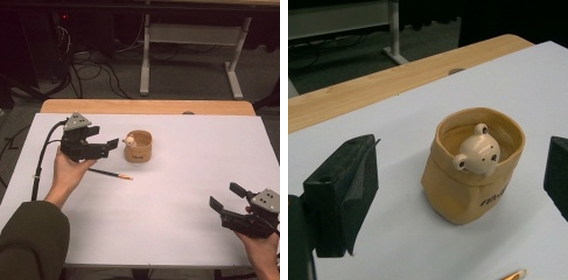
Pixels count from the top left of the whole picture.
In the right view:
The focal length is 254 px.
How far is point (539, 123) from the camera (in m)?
0.353
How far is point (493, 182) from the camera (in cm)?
20.0
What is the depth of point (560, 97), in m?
0.402
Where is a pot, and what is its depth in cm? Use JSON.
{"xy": [471, 164], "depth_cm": 16.8}
